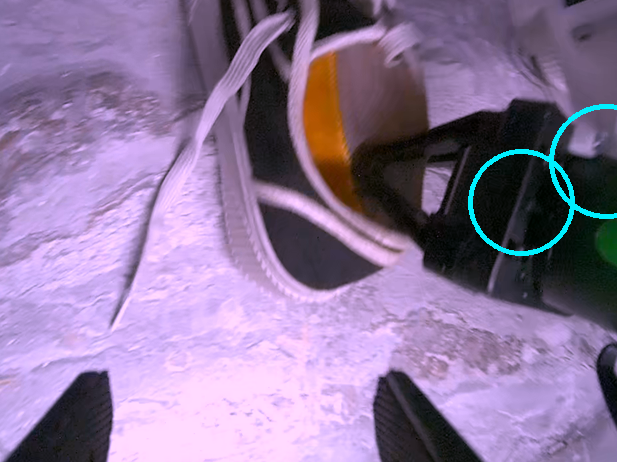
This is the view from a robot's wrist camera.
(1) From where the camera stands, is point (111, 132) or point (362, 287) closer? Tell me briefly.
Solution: Point (111, 132), I think.
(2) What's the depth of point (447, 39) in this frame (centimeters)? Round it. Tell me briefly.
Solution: It's roughly 33 centimetres from the lens.
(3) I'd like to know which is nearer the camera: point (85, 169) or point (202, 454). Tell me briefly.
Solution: Point (85, 169) sits closer.
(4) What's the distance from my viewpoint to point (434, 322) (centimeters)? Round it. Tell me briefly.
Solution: Depth: 34 centimetres.
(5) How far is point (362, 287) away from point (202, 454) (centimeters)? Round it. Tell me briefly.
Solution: Around 13 centimetres.
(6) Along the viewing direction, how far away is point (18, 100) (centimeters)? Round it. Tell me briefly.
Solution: Somewhere near 20 centimetres.
